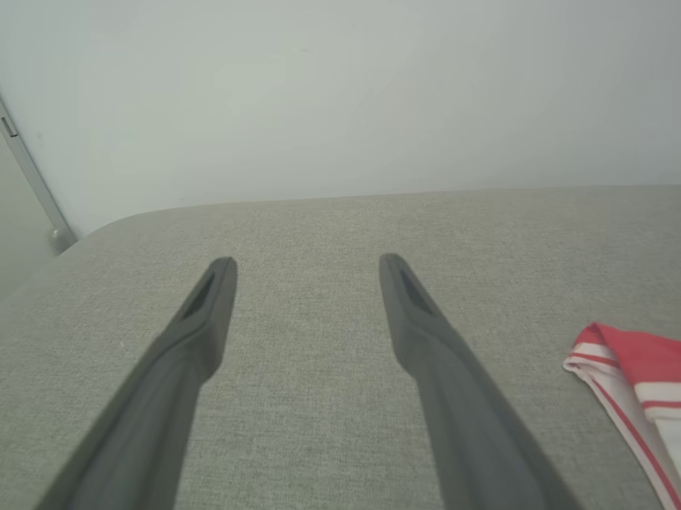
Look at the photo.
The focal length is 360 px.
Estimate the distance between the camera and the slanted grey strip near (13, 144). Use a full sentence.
From the lens, the slanted grey strip near (13, 144) is about 620 mm away.
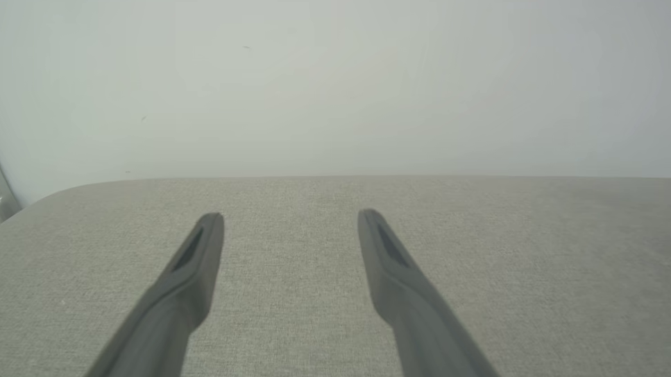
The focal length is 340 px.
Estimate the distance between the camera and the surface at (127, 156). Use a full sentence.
From the lens, the surface at (127, 156) is about 654 mm away.
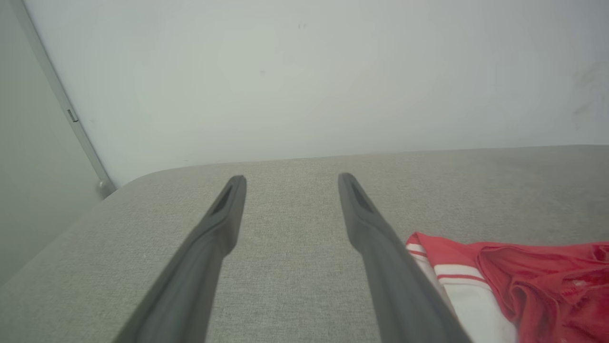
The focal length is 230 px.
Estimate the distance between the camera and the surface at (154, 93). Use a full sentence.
From the lens, the surface at (154, 93) is about 613 mm away.
